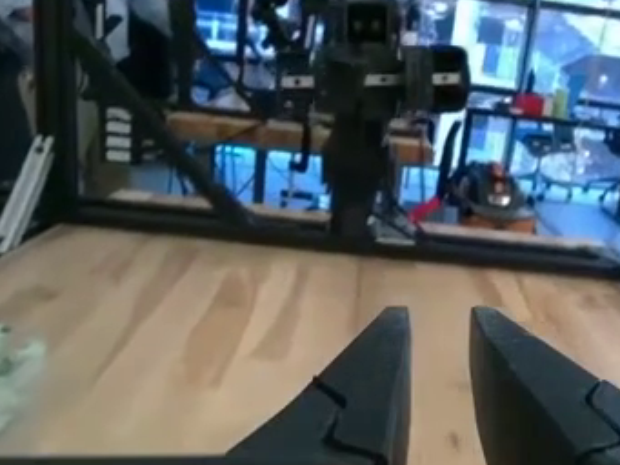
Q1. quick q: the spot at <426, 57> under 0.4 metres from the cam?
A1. No

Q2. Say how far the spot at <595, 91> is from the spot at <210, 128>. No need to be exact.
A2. 361 centimetres

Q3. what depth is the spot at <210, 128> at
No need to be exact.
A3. Its depth is about 179 centimetres.

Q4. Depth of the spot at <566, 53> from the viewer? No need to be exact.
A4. The spot at <566, 53> sits about 428 centimetres away.

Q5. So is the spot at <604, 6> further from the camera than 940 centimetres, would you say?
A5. No

